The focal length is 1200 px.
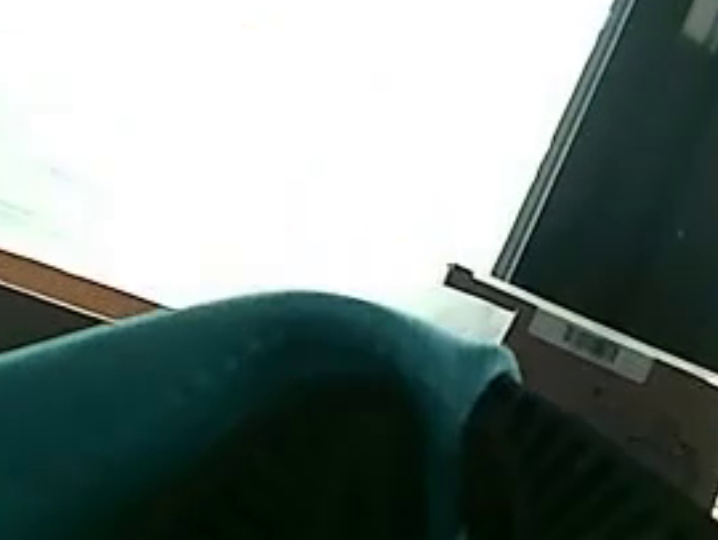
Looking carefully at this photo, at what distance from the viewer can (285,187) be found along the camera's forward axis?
1.051 m

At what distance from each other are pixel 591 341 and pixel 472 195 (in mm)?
330

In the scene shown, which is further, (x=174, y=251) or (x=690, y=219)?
(x=174, y=251)

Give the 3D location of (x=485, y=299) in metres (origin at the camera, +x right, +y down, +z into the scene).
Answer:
(0.079, 0.019, 0.751)

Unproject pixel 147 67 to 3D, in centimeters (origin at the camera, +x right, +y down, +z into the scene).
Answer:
(-17.9, -17.3, 105.3)

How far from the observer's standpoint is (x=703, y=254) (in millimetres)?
837

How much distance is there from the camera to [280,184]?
3.451 ft

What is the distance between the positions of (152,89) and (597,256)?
425 millimetres

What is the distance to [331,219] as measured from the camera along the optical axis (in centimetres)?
104.9

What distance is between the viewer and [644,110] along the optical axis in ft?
2.841

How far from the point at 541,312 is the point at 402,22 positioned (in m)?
0.387

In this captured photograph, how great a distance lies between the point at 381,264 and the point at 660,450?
0.388m

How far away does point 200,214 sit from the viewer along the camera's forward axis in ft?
3.490

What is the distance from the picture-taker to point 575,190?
0.869 metres

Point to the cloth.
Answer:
(49, 469)

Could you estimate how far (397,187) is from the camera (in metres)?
1.037
